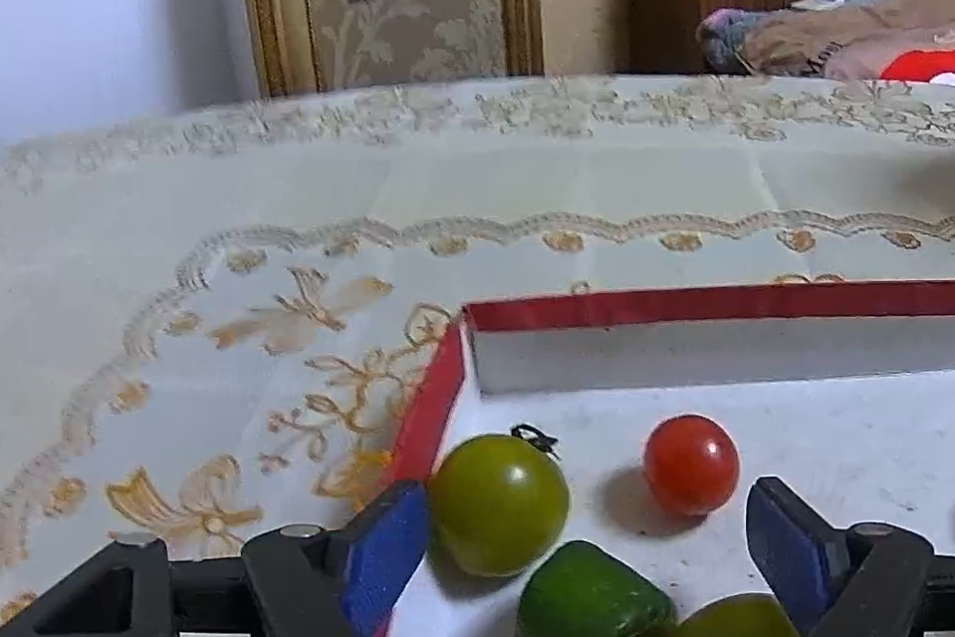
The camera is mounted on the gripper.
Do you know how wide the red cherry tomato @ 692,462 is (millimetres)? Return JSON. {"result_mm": 25}
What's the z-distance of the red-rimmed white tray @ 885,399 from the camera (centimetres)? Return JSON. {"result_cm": 23.2}
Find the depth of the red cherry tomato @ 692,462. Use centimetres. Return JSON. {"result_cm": 18.9}
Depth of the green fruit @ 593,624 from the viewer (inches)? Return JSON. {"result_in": 5.6}
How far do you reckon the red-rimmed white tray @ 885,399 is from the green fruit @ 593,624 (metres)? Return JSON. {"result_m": 0.137}
